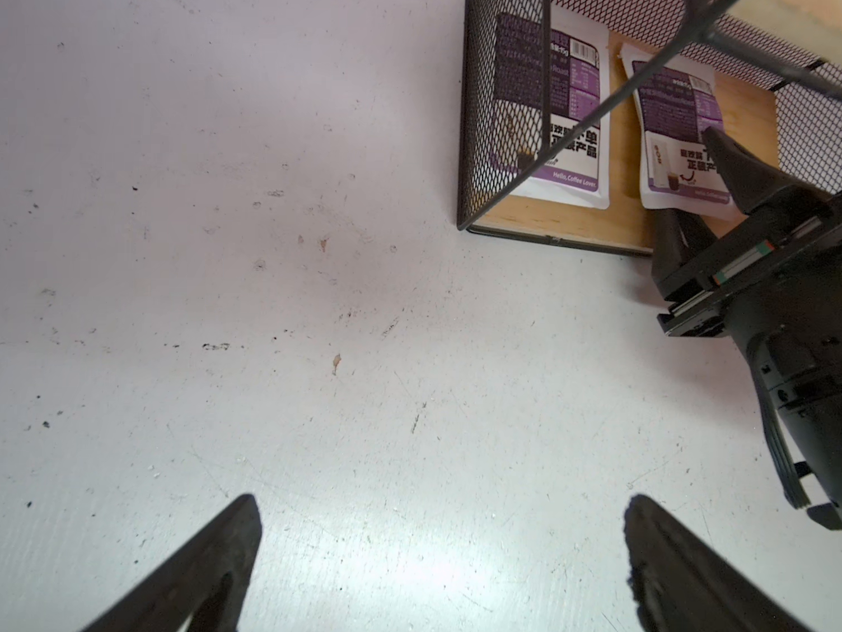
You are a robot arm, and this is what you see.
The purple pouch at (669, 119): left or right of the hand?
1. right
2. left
1
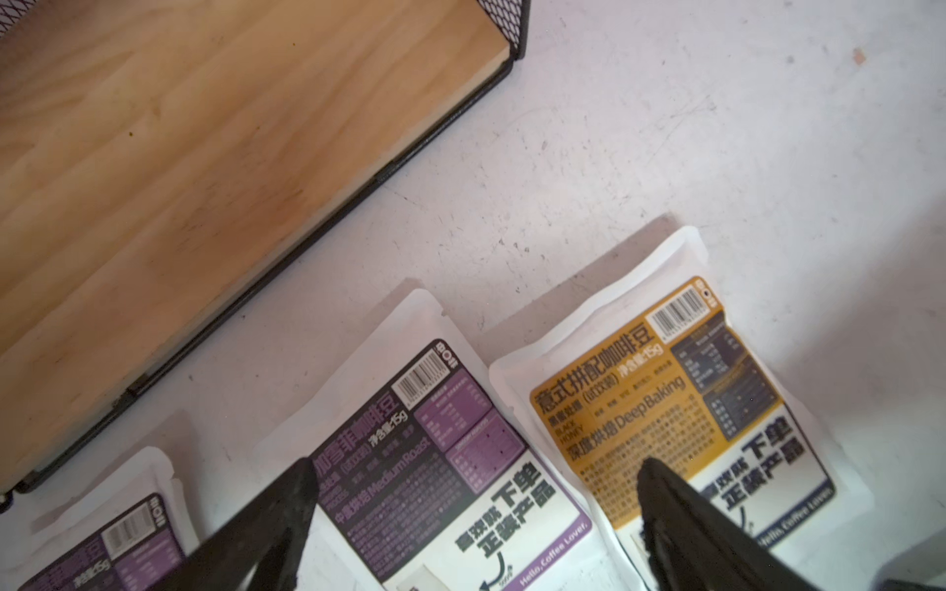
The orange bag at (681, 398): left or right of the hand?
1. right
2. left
1
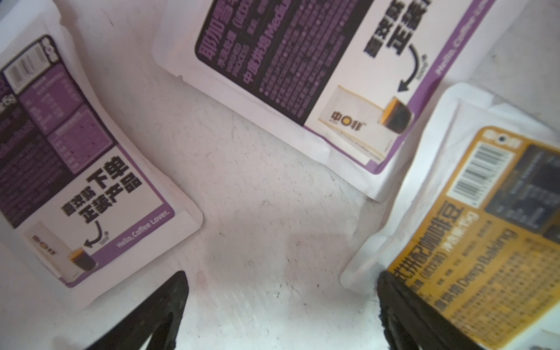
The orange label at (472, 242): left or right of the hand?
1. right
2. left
1
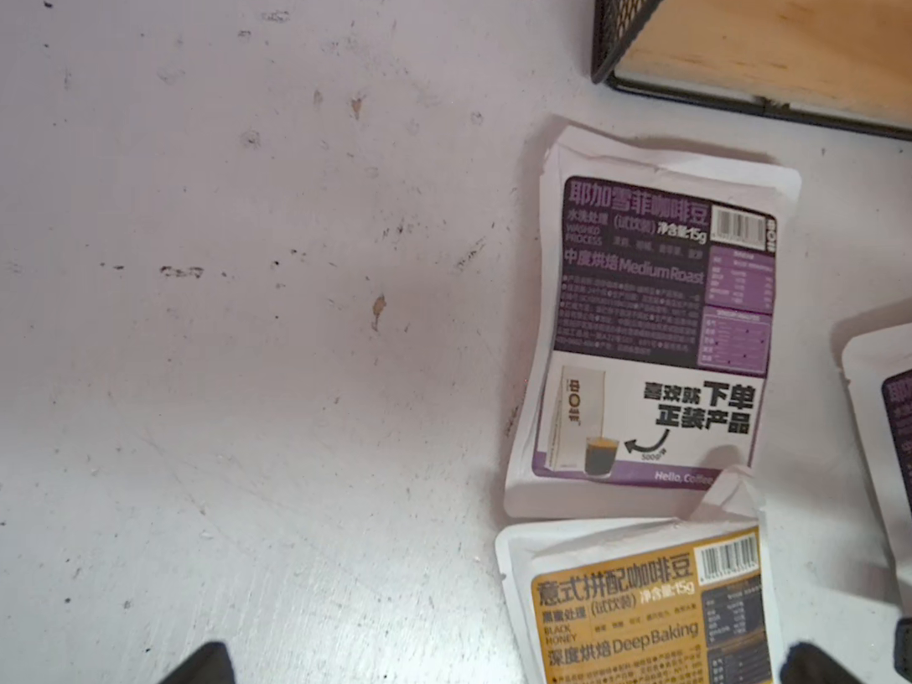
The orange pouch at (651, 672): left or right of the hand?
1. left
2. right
2
